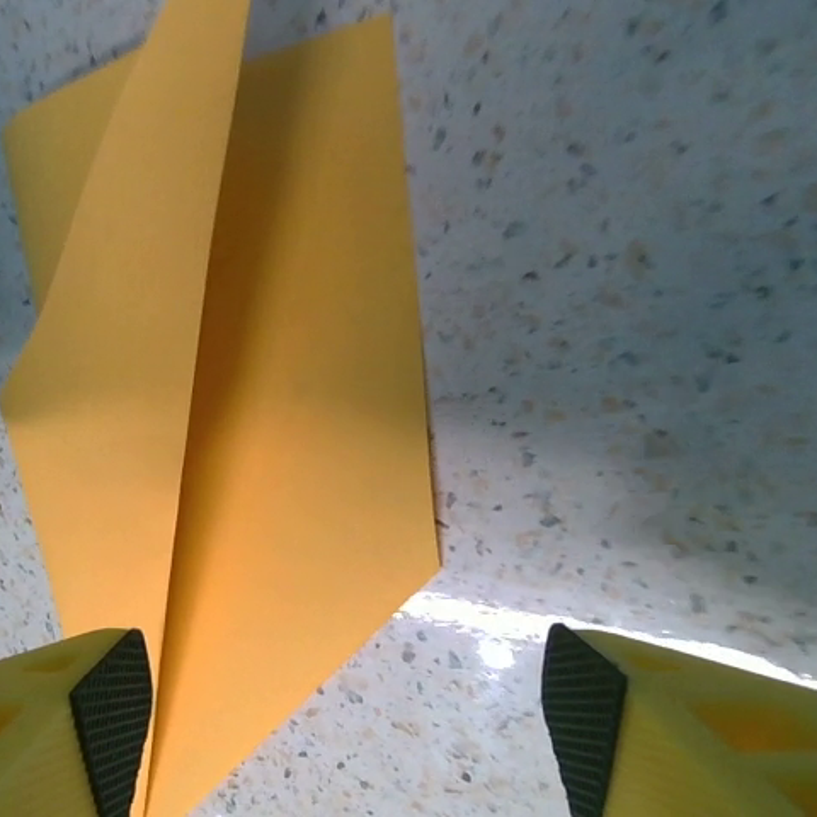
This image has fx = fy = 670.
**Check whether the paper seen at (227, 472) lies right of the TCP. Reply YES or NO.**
NO

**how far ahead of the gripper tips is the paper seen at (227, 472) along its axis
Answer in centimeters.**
5.8 cm

